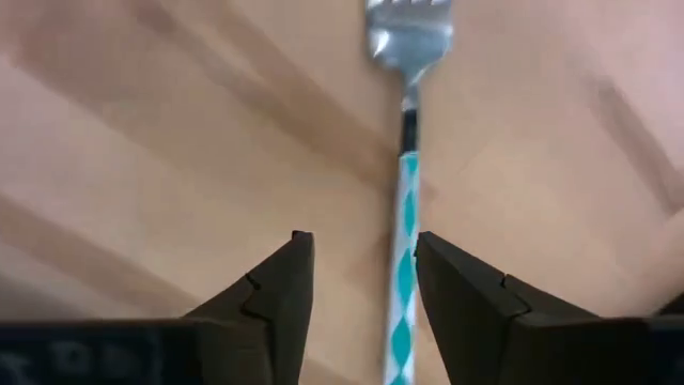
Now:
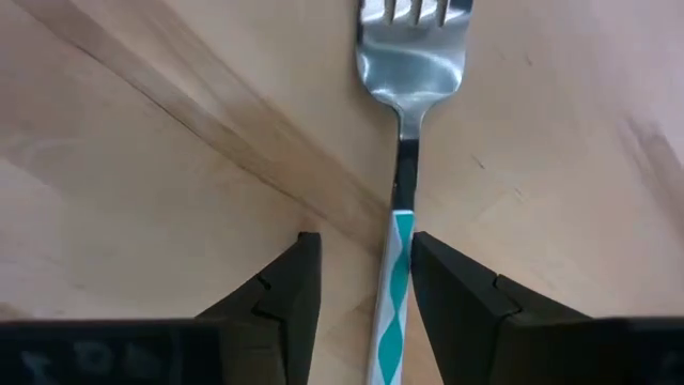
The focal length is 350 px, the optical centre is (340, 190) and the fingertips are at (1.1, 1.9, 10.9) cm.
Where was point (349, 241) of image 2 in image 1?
[366, 186]
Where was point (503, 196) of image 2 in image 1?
[491, 141]
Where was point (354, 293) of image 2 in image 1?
[371, 232]
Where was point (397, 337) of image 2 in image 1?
[409, 268]
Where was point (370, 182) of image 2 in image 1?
[380, 133]
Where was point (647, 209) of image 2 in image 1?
[611, 153]
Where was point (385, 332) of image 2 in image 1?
[400, 262]
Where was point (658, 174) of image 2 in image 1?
[617, 123]
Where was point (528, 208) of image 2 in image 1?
[513, 152]
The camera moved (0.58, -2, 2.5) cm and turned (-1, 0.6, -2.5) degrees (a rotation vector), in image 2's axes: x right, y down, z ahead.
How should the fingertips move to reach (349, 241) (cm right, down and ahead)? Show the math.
Same point in image 1: (366, 186)
Lens distortion: small
Corrected for the turn = (366, 186) rotated by (1, -0.6, 2.5) degrees = (363, 181)
Parallax in y = 181 - 241 = -60 px
Pixels from centre = 181 - 190 = -9 px
Depth = (focal length * move down - pixels from centre * move ahead) / parallax = (350 * (-2) - (-9) * 2.5) / (-60) = (-700 - (-22.5)) / (-60) = -677.5 / (-60) = 11.3 cm
Right of the camera = (x - centre x) * depth / focal length = (349 - 340) * 11.3 / 350 = 0.3 cm
Down from the camera = (y - centre y) * depth / focal length = (241 - 190) * 11.3 / 350 = 1.6 cm
From the fingertips = (right, down, depth) - fingertips = (0.3, 1.6, 11.3) - (1.1, 1.9, 10.9) = (-0.8, -0.3, 0.4) cm
If I closed now, would that point be between the fingertips? yes
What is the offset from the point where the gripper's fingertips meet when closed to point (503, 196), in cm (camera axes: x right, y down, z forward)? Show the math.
Same point in image 1: (491, 141)
Lens distortion: small
Corrected for the turn = (491, 141) rotated by (1, -0.6, 2.5) degrees = (489, 142)
Parallax in y = 142 - 196 = -54 px
Pixels from centre = 142 - 190 = -48 px
Depth = (focal length * move down - pixels from centre * move ahead) / parallax = (350 * (-2) - (-48) * 2.5) / (-54) = (-700 - (-120)) / (-54) = -580 / (-54) = 10.7 cm
Right of the camera = (x - centre x) * depth / focal length = (503 - 340) * 10.7 / 350 = 5.0 cm
Down from the camera = (y - centre y) * depth / focal length = (196 - 190) * 10.7 / 350 = 0.2 cm
From the fingertips = (right, down, depth) - fingertips = (5.0, 0.2, 10.7) - (1.1, 1.9, 10.9) = (3.9, -1.7, -0.2) cm
If I closed now, would that point be between the fingertips? maybe
